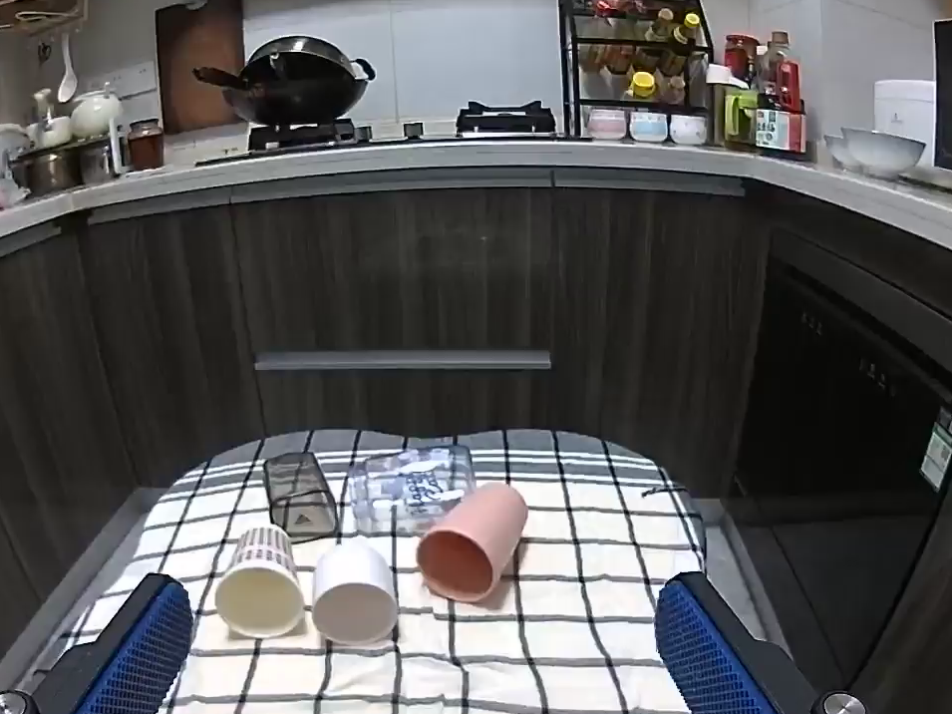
Split the photo with one vertical cut so the dishwasher and the plain white cup near [354, 585] land in different parts: is the plain white cup near [354, 585] in the left or right part?
left

A rangefinder aimed at the plain white cup near [354, 585] accidentally measured the dishwasher instead. Is the resulting reading for the plain white cup near [354, 585] too high or too low?
too high

If this image were projected onto a thin screen and watched from behind the screen, would the plain white cup near [354, 585] appear to the left or right of the dishwasher?
right

Towing the plain white cup near [354, 585] and the dishwasher away from the lens together, is the plain white cup near [354, 585] the trailing one?
yes

